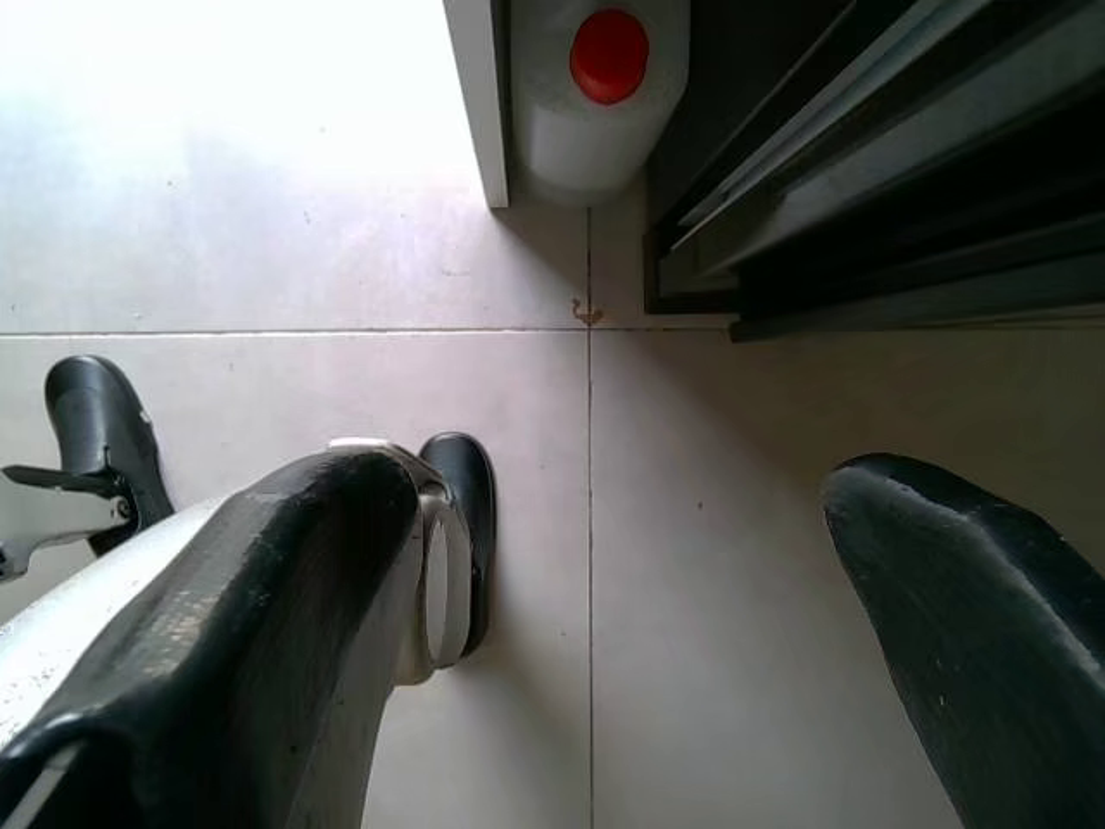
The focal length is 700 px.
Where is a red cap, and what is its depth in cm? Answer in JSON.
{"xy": [594, 78], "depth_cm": 37.1}
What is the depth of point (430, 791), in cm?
63.8
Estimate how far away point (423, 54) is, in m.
0.580
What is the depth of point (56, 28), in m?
0.571
